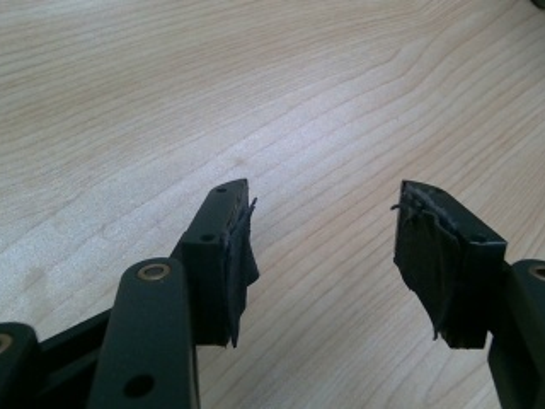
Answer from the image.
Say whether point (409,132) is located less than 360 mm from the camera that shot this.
Yes.
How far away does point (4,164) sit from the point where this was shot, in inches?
It's about 4.7 in away.
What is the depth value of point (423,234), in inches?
The depth is 3.4 in.
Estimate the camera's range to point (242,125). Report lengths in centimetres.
14.9 cm or so.
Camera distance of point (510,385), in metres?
The camera is 0.066 m from point (510,385).
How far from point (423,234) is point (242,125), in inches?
Close to 3.4 in.
